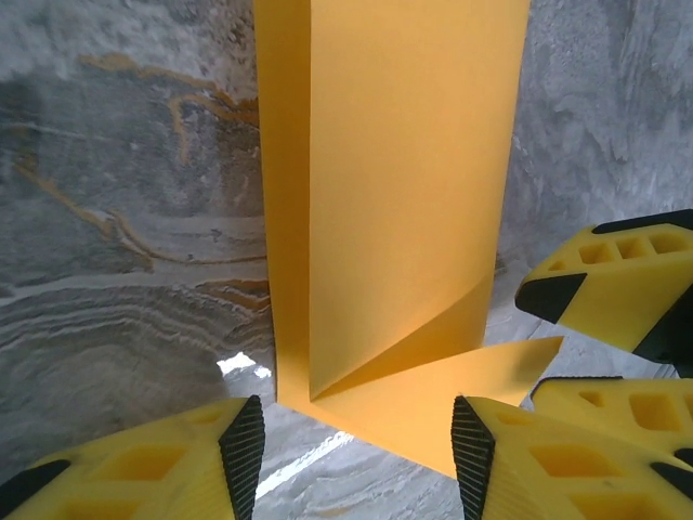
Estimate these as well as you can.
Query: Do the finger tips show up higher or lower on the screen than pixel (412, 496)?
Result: Higher.
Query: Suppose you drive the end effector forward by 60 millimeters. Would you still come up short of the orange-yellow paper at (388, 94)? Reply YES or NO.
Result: NO.
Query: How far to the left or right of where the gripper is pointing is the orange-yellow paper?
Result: Right: 7 millimeters.
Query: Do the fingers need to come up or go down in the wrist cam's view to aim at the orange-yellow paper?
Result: Up.
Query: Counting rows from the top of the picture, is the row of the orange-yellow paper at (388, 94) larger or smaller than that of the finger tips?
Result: Smaller.
